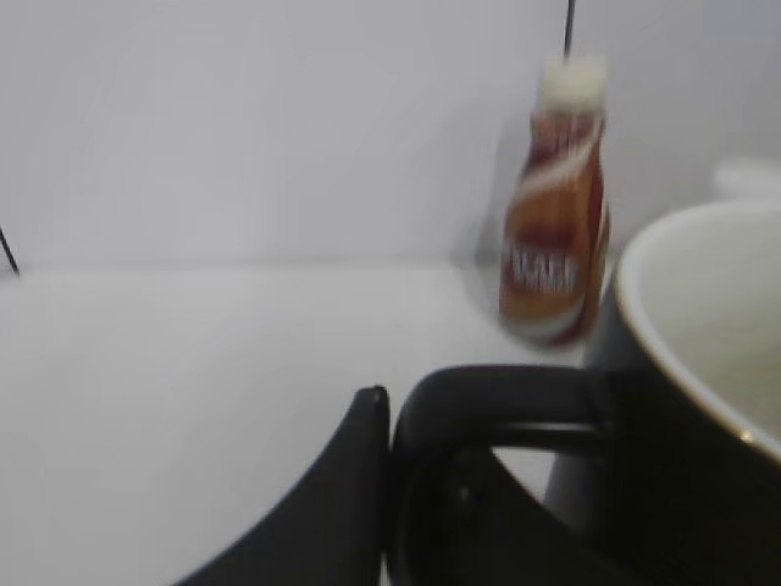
A ruler laid along the bottle at <557, 222> would read about 15.3 cm.
The width of the bottle at <557, 222> is 4.6 cm.
